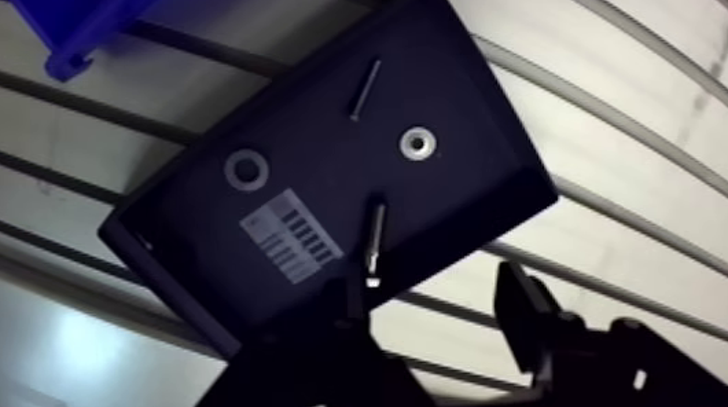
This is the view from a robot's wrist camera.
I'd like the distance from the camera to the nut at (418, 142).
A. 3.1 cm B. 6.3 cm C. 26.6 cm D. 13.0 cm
C
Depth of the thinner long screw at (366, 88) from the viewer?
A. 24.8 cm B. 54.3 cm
A
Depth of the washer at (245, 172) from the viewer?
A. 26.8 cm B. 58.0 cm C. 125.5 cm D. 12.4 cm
A
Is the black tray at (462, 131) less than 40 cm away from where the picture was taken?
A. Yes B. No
A
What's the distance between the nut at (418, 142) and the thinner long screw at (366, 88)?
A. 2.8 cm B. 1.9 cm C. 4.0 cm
C
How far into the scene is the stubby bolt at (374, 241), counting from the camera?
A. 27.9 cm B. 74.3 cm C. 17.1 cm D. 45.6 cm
A
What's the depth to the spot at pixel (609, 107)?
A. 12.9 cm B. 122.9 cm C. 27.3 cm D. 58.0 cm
C
